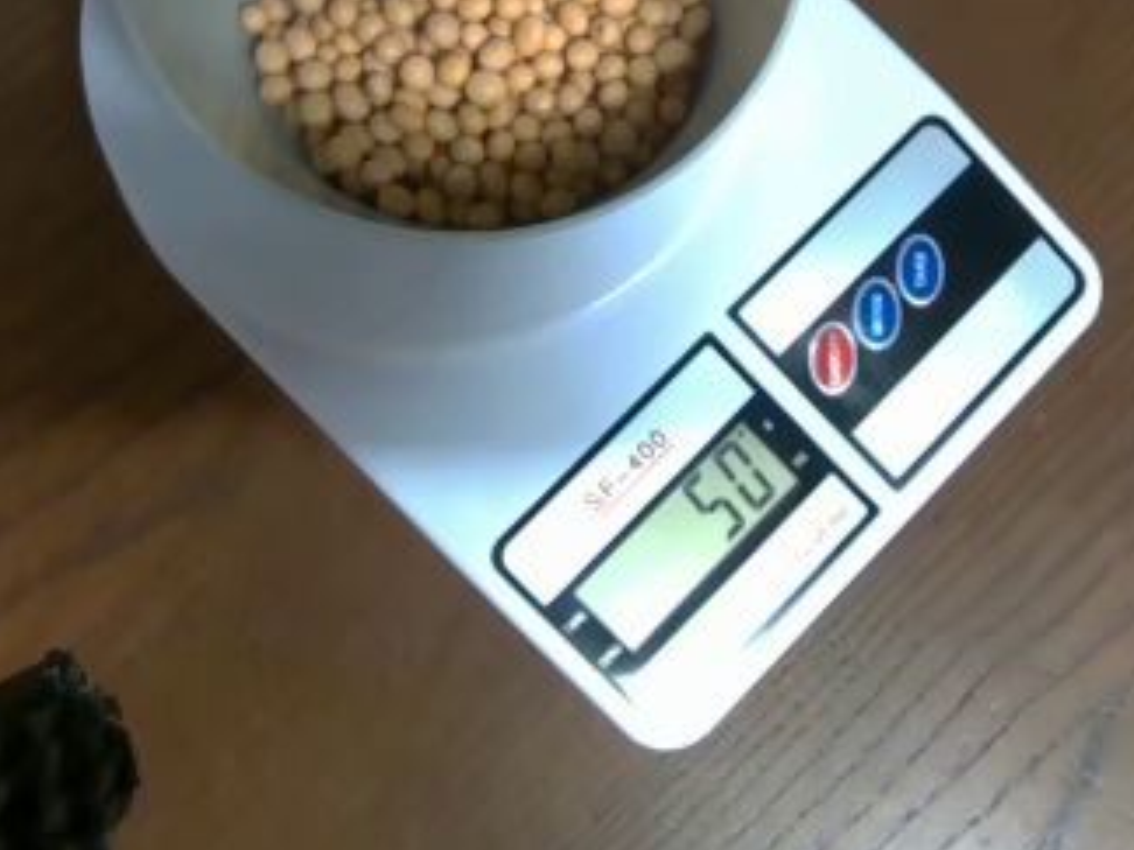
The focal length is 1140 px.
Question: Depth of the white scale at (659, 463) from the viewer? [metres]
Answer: approximately 0.246 metres

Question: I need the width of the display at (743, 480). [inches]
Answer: approximately 0.7 inches

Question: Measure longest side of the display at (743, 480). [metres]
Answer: approximately 0.050 metres

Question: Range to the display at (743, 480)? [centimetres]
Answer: approximately 24.8 centimetres

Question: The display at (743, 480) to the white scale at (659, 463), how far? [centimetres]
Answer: approximately 1.9 centimetres

